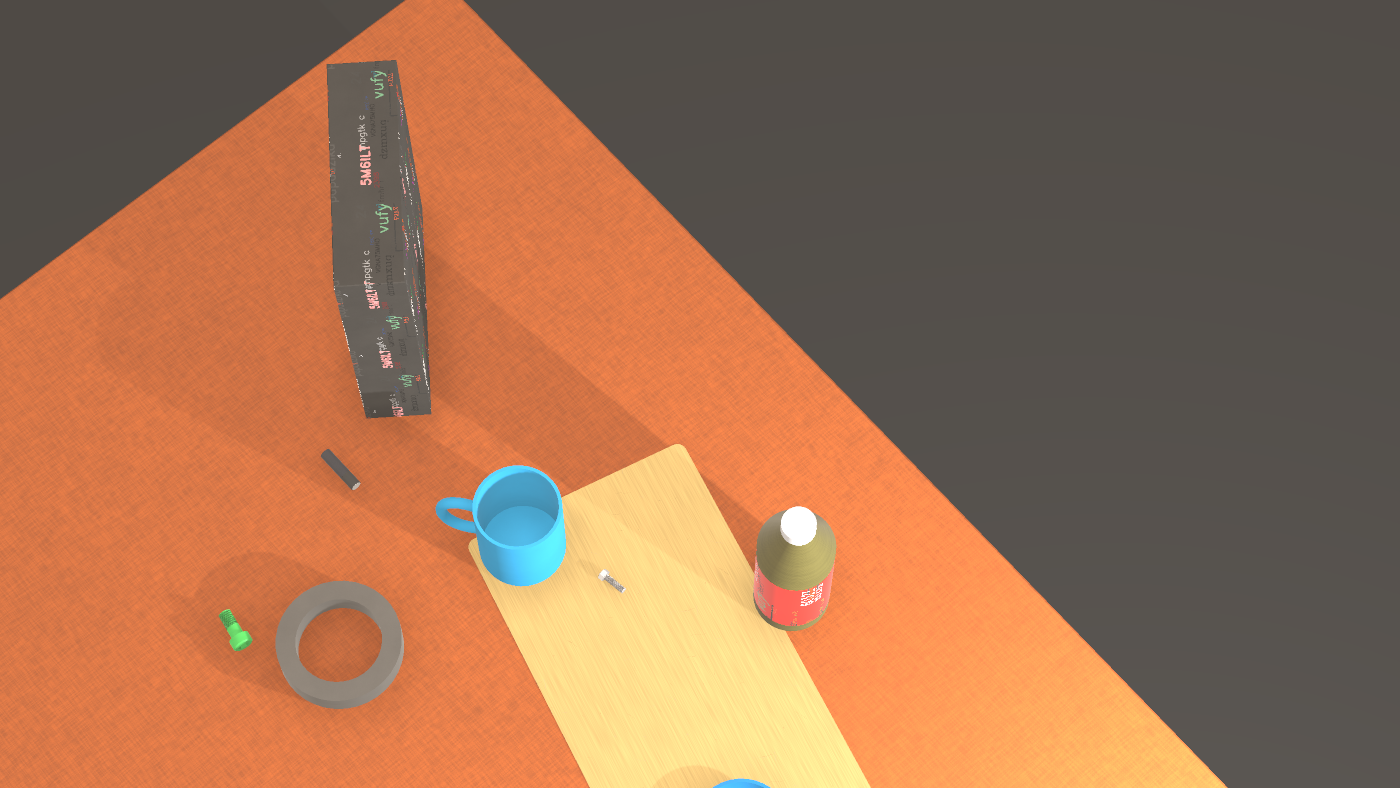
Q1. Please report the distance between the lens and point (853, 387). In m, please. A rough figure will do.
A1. 3.7

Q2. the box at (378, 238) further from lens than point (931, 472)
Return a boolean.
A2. False

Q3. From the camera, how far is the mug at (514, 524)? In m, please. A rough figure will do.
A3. 2.7

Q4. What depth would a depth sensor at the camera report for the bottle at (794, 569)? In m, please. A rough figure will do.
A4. 2.6

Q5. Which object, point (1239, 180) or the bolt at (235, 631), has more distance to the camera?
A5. point (1239, 180)

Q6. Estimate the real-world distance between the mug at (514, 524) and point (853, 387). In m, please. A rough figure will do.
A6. 1.0

